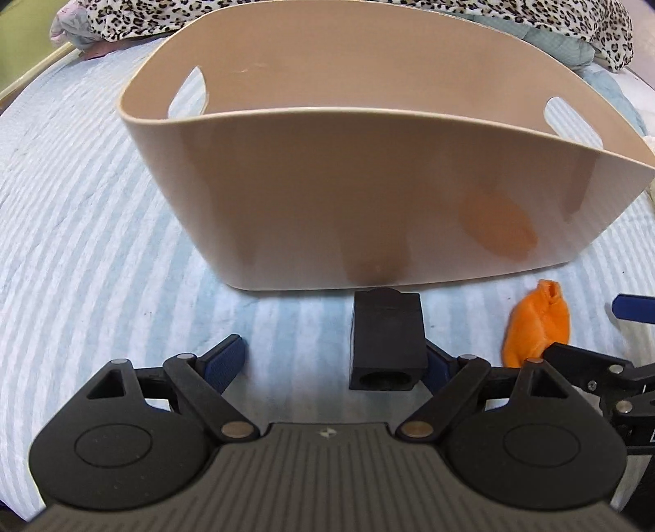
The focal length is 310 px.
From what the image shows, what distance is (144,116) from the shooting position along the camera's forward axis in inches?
3.66

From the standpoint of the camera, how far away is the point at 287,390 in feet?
0.46

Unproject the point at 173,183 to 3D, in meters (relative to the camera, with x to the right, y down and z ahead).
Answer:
(-0.051, -0.028, 0.088)

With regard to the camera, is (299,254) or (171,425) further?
(299,254)

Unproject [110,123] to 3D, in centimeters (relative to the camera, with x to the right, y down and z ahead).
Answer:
(-25.5, -16.7, 25.7)

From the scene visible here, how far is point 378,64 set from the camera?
0.725 feet

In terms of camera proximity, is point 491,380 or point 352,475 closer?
point 352,475

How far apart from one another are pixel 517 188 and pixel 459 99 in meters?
0.22

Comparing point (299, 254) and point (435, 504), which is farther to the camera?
point (299, 254)

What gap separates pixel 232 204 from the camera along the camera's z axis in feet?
0.31

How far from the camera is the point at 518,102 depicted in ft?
0.74

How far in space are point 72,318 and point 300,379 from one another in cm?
15.7

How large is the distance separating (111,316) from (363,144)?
0.566 ft

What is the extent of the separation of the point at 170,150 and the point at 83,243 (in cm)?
17.6

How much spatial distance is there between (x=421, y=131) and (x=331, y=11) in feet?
0.66

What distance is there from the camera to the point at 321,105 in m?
0.25

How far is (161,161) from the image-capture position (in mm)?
78

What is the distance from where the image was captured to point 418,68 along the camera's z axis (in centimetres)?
22.5

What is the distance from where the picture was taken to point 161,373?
0.283 feet

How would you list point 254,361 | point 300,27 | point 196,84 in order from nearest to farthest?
point 254,361 < point 300,27 < point 196,84

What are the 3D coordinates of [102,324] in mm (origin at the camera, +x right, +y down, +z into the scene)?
(-139, 35, 147)

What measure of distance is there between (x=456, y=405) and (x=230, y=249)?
9.9 cm

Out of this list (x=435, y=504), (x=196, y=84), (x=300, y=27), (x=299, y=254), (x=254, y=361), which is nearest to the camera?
(x=435, y=504)
